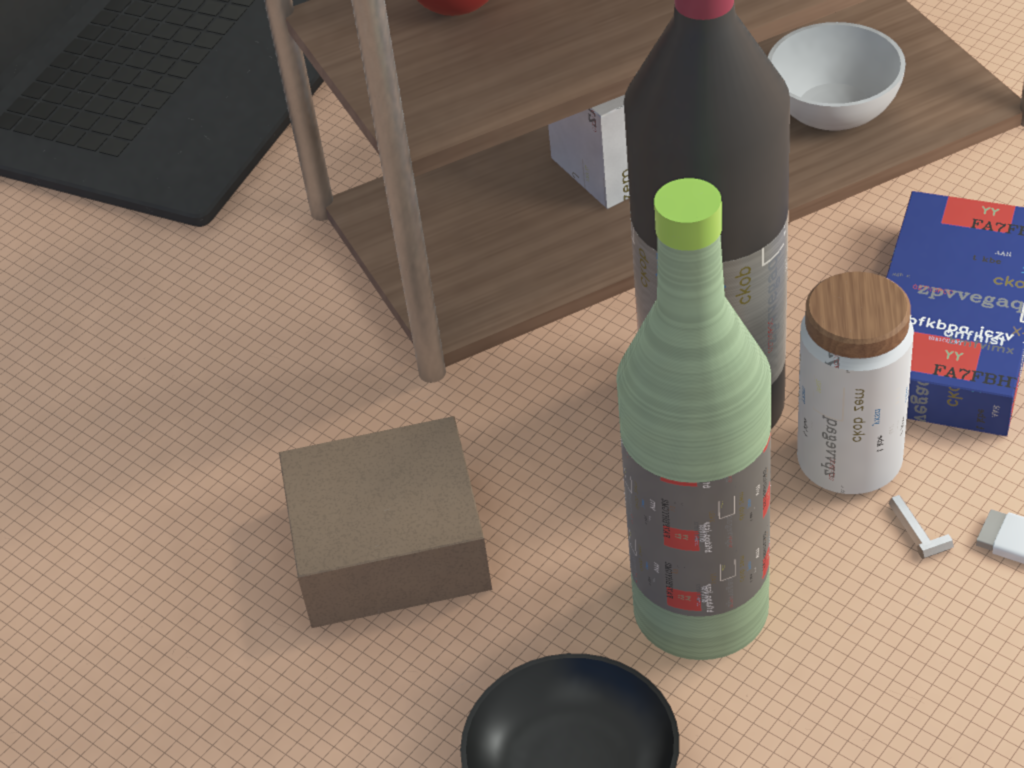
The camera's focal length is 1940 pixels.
Query: please estimate depth for the plug located at 1003,535
(1) 1.09m (2) 0.75m
Result: 1
Query: please estimate depth for the bowl located at 838,73
(1) 0.29m (2) 1.37m (3) 0.48m (4) 0.81m
Result: 2
Query: please estimate depth for the bottle located at 695,445
(1) 0.94m (2) 0.44m
Result: 1
